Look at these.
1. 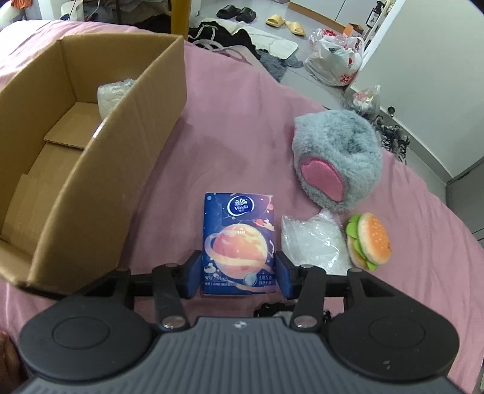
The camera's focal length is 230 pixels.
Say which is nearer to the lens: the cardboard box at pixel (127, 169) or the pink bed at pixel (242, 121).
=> The cardboard box.
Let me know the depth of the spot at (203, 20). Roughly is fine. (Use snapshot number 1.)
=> 43 inches.
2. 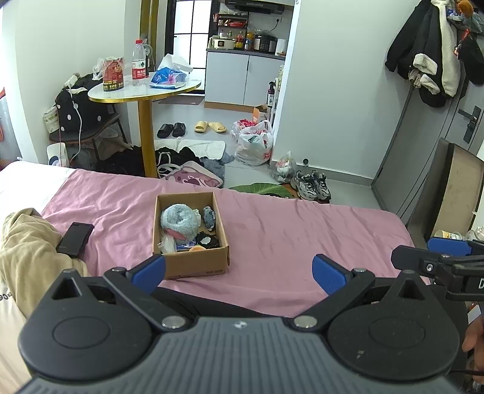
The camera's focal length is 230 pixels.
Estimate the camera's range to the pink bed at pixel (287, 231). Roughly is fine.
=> 25 inches.
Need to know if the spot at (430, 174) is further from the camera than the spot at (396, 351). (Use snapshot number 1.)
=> Yes.
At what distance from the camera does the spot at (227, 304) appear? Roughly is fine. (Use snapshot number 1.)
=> 6 inches.
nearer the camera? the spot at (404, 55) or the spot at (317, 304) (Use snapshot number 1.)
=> The spot at (317, 304).
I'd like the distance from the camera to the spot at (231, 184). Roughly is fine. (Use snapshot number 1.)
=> 8 inches.
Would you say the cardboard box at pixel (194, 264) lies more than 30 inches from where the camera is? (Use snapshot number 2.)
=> No.
